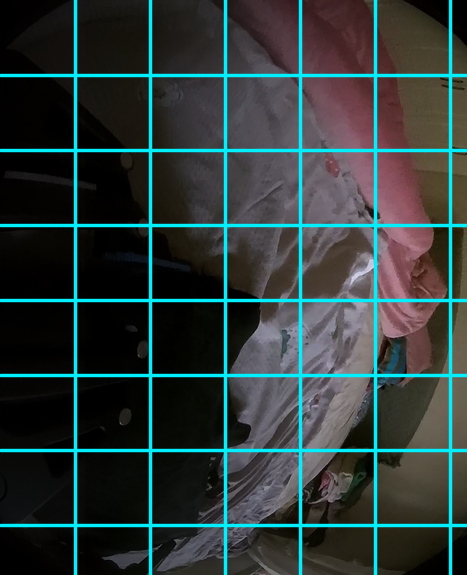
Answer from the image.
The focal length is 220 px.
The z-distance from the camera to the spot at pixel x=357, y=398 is 100.2 cm.
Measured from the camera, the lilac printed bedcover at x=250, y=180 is 16.7 cm away.
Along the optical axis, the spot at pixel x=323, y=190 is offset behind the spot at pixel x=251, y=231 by 11.5 cm.
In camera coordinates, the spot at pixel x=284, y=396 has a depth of 28.5 cm.
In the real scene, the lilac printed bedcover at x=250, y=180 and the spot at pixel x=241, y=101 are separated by 8.1 cm, point to point.
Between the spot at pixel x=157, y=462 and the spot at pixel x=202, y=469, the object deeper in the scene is the spot at pixel x=202, y=469.
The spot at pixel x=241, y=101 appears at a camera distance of 14.6 cm.
